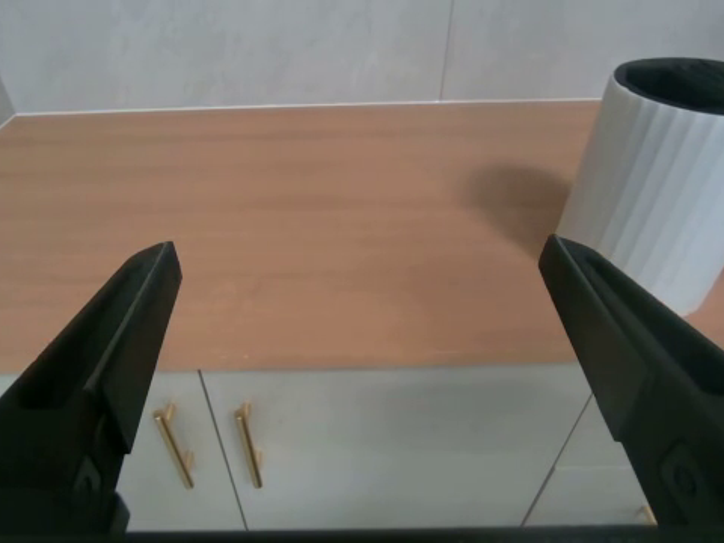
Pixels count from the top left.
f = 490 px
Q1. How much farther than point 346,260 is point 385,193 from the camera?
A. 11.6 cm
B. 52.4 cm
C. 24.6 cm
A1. A. 11.6 cm

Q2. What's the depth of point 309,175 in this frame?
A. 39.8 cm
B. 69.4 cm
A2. B. 69.4 cm

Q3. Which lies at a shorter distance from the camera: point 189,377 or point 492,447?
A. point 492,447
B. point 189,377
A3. B. point 189,377

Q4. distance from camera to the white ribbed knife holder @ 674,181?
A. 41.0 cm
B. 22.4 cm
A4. A. 41.0 cm

